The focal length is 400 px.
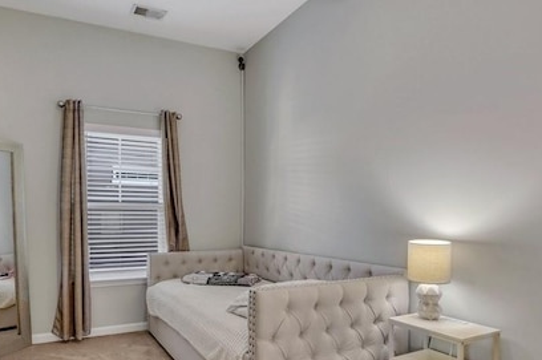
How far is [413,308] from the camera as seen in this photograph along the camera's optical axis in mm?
2661

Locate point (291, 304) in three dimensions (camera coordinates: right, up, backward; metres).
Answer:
(0.10, -0.66, -2.08)

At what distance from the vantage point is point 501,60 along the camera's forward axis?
7.63 ft

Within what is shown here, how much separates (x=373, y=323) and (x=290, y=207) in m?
1.65

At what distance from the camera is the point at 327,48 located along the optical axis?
3.59 metres

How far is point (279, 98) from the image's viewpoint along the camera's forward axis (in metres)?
4.20

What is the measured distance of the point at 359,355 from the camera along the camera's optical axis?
2.32 meters

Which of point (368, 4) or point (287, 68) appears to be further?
point (287, 68)

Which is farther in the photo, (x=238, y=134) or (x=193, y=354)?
(x=238, y=134)

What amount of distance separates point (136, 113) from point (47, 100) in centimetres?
85

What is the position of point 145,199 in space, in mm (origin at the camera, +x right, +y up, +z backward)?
(-1358, -218, -4223)

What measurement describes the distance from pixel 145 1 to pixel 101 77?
2.89 ft

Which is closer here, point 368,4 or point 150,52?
point 368,4

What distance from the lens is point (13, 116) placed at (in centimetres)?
358

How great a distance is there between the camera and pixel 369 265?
2895mm

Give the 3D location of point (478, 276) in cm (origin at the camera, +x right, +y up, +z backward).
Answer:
(113, -54, -232)

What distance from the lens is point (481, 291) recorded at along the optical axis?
2300 millimetres

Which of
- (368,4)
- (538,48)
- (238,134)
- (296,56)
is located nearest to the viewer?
(538,48)

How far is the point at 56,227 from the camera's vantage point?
368 centimetres

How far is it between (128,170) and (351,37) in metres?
2.47

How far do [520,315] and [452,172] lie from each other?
84 centimetres

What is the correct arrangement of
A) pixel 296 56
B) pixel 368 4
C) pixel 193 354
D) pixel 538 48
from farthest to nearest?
pixel 296 56
pixel 368 4
pixel 193 354
pixel 538 48

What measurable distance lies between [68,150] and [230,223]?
1.91 m
